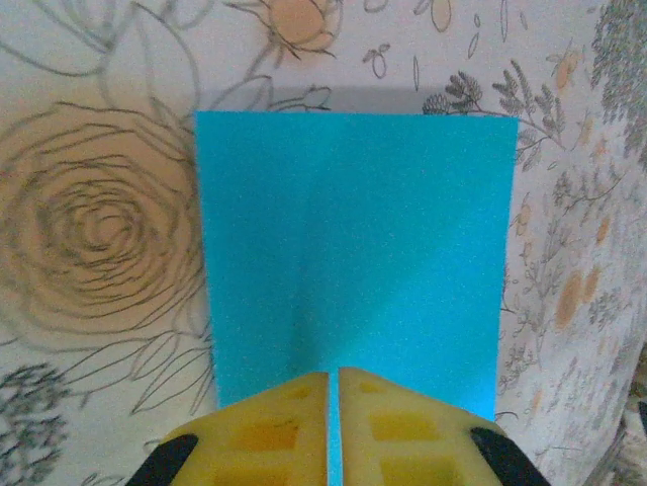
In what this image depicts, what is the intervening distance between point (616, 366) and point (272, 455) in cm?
47.3

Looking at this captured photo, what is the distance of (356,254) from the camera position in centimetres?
8.7

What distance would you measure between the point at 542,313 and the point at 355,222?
0.590 ft

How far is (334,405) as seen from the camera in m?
0.09

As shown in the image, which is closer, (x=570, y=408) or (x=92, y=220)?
(x=92, y=220)

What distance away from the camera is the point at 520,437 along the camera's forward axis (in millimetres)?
244

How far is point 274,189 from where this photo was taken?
74 mm

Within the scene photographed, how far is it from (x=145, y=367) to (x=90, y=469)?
0.02 m

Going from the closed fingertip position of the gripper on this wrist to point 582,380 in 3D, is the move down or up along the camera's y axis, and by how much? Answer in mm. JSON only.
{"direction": "down", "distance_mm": 78}

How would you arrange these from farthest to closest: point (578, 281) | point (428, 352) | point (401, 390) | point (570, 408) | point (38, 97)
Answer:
point (570, 408), point (578, 281), point (428, 352), point (401, 390), point (38, 97)

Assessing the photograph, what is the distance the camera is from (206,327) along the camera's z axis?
0.267 feet

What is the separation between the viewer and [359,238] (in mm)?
86

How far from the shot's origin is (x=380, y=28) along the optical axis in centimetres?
9.3

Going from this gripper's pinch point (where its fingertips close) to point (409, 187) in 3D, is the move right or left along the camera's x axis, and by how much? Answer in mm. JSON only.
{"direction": "right", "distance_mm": 17}

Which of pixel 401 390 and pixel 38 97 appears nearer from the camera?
pixel 38 97

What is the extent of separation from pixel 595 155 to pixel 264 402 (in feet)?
0.74

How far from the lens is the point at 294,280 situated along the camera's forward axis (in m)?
0.08

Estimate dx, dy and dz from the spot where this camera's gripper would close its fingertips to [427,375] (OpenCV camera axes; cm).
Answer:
(2.7, 0.3, 1.9)

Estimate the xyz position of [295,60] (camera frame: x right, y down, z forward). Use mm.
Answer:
(-6, -38, 81)

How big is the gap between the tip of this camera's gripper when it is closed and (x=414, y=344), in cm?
2.6

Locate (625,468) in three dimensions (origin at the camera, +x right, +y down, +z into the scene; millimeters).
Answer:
(443, 333, 581)

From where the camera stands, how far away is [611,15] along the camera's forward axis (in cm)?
18.3

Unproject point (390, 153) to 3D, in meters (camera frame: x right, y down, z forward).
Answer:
(0.014, -0.019, 0.085)

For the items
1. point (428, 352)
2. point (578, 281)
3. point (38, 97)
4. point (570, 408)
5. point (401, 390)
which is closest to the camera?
point (38, 97)

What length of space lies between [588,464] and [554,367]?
283 mm

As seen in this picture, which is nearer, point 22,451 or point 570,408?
point 22,451

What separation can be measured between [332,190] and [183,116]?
3.1 centimetres
